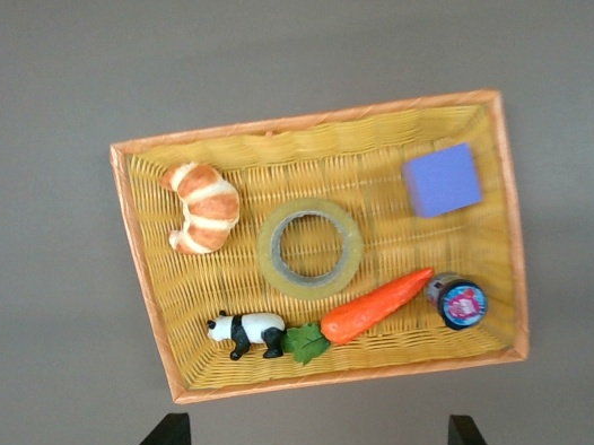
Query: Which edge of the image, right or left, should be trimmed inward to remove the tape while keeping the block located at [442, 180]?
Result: left
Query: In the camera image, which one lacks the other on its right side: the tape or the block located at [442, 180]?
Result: the block
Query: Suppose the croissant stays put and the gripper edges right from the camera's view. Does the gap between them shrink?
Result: no
